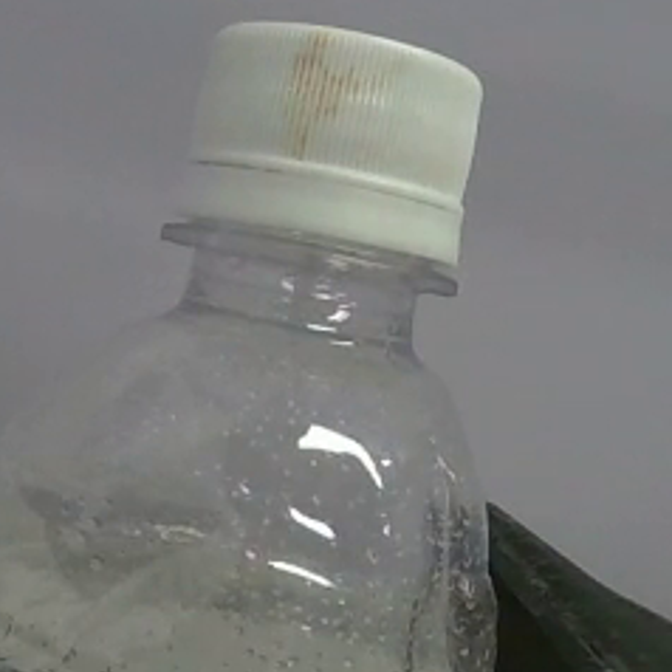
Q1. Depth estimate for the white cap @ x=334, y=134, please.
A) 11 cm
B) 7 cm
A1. A

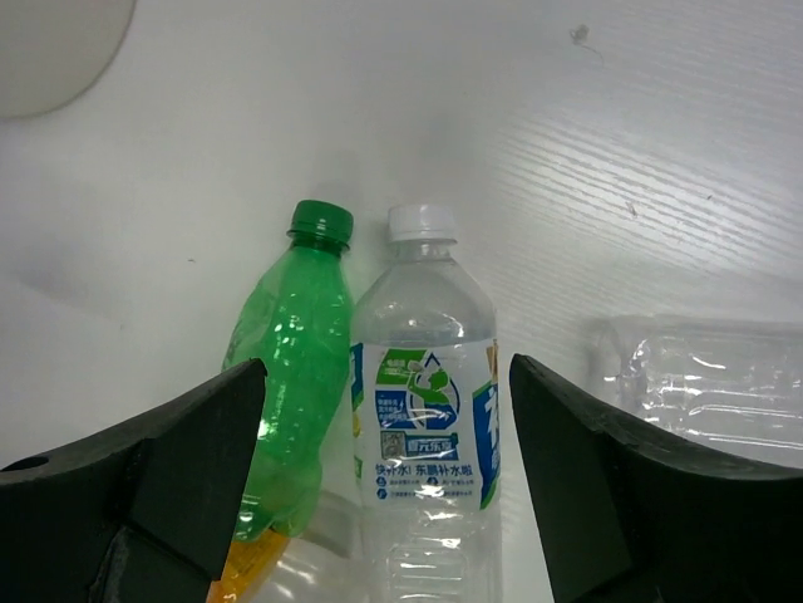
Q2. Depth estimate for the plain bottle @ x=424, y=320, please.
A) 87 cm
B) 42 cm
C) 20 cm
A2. C

